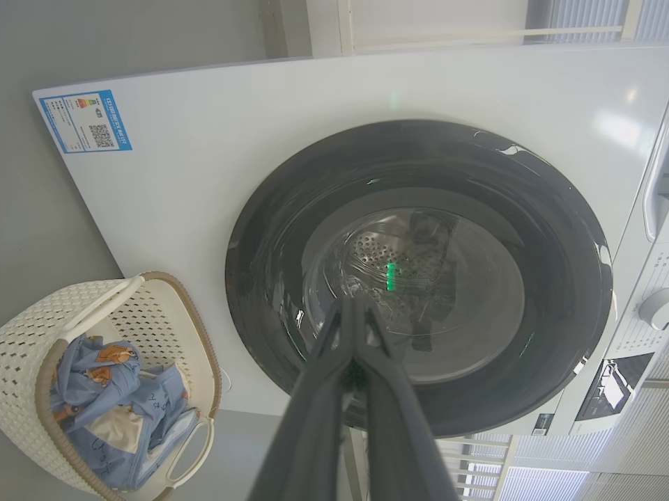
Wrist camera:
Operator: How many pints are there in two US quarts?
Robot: Four pints
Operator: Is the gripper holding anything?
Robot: No, the gripper doesn't appear to be holding anything.
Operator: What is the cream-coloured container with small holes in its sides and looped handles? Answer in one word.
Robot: Basket
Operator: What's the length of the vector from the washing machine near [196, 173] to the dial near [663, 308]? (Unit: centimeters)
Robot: 57.2 cm
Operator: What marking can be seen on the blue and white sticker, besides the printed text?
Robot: It has a square black-and-white QR code printed on it.
